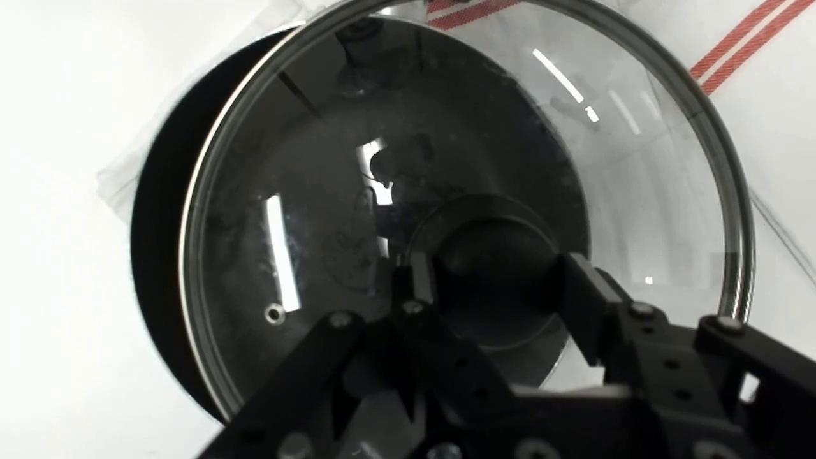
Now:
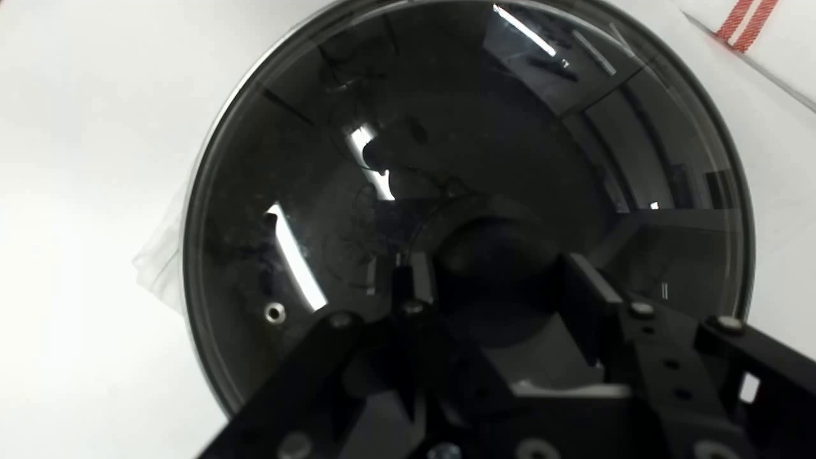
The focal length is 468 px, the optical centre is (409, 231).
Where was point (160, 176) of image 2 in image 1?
[136, 101]
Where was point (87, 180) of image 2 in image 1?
[70, 89]
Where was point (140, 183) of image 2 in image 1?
[117, 104]
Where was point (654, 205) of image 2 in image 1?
hidden
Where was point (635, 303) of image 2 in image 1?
on the gripper
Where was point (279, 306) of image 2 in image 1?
moved
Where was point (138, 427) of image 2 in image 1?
[81, 316]
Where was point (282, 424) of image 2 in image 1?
on the gripper
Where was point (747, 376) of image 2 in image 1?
on the gripper
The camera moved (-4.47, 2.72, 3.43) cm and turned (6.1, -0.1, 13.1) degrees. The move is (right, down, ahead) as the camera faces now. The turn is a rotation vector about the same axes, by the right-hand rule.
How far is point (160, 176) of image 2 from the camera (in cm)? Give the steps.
Same point in image 1: (136, 101)
Lens distortion: small
Corrected for the turn = (136, 101) rotated by (-6.1, 0.1, -13.1) degrees = (125, 216)
Shift in y = 216 - 176 = 40 px
Pixels from centre = 216 - 231 = -15 px
Depth = (focal length · move down - pixels from centre · move ahead) / shift = (468 · 2.72 - (-15) · 3.43) / 40 = (1272.96 - (-51.45)) / 40 = 1324.41 / 40 = 33.1 cm
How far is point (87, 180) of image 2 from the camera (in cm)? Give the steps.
Same point in image 1: (70, 89)
Lens distortion: small
Corrected for the turn = (70, 89) rotated by (-6.1, 0.1, -13.1) degrees = (60, 220)
Shift in y = 220 - 180 = 40 px
Pixels from centre = 220 - 231 = -11 px
Depth = (focal length · move down - pixels from centre · move ahead) / shift = (468 · 2.72 - (-11) · 3.43) / 40 = (1272.96 - (-37.73)) / 40 = 1310.69 / 40 = 32.8 cm
